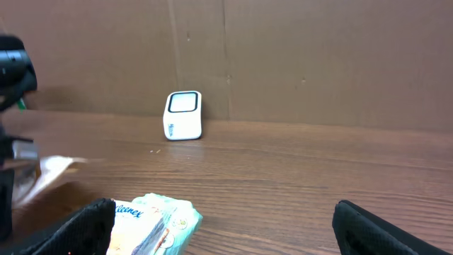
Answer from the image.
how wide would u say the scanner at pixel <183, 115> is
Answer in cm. 9.1
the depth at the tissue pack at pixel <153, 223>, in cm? 16.8
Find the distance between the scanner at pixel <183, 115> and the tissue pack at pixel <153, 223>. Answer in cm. 38.9
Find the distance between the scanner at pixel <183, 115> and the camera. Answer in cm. 54.2
